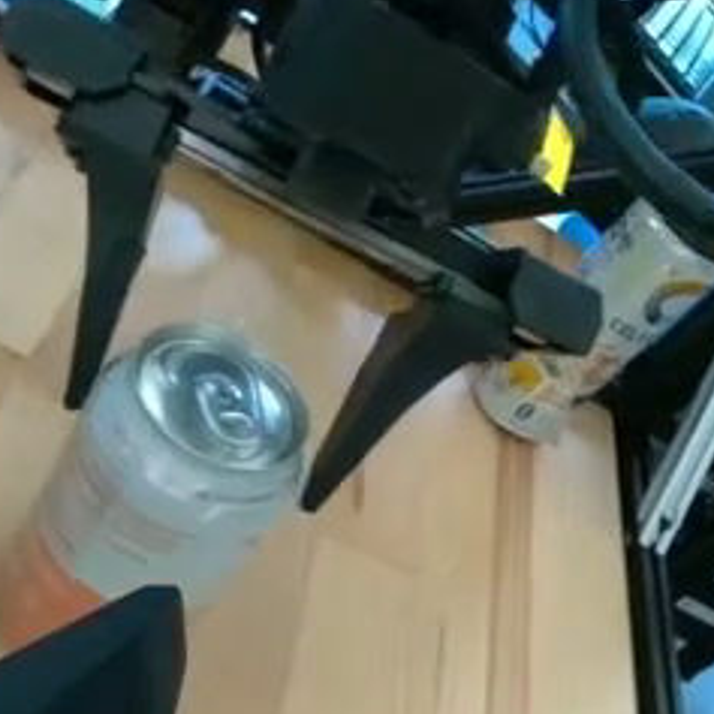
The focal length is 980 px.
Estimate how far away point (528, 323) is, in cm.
28.3
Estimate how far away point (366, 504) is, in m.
0.463
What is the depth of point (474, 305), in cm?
28.4
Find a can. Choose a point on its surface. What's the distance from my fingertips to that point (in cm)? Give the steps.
Where the fingertips would meet: pixel (512, 626), depth ≈ 11.0 cm
Can: pixel (176, 480), depth ≈ 26.1 cm
Ahead = object depth - fingertip depth = 26.1 - 11.0 = 15.1 cm
Right of the fingertips ≈ -7.6 cm
Down from the fingertips ≈ -1.3 cm
Straight-line distance = √(ahead² + right² + down²) = √(15.1² + (-7.6)² + (-1.3)²) = 17.0 cm
